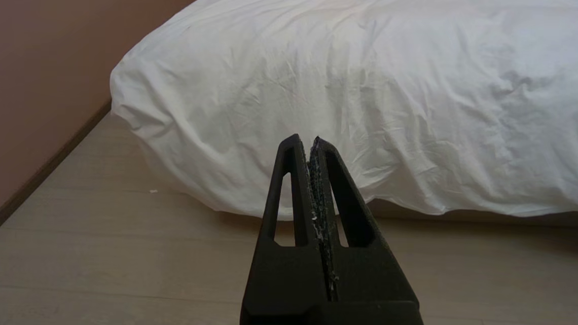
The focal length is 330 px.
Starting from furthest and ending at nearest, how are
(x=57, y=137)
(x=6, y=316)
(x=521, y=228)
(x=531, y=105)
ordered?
(x=57, y=137)
(x=521, y=228)
(x=6, y=316)
(x=531, y=105)

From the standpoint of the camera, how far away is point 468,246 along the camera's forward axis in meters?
0.973

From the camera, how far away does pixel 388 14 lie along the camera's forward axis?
76.3 centimetres

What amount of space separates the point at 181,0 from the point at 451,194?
2373mm

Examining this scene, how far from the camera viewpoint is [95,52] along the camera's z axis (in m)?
1.490

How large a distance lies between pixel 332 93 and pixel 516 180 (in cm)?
44.9

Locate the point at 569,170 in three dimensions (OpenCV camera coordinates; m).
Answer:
(0.592, 0.017, 0.696)

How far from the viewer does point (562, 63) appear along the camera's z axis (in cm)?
66.4

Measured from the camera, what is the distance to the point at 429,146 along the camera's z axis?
2.285ft

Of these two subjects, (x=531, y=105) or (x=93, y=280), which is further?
(x=93, y=280)

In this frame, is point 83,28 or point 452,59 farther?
point 83,28

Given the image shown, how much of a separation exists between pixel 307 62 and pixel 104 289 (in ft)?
2.626

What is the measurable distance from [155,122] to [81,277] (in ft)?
1.739

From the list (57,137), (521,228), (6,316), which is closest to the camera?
(6,316)

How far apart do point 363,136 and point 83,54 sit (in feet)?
4.375

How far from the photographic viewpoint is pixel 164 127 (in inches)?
29.33

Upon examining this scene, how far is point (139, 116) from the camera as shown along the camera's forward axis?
744 millimetres

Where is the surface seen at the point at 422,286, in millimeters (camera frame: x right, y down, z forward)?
(353, 330, 876)

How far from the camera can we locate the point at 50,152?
1259mm

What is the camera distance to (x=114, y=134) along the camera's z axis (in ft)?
4.812

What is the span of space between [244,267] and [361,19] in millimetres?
718

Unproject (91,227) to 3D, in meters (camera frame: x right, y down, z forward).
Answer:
(-0.641, 0.211, 1.050)
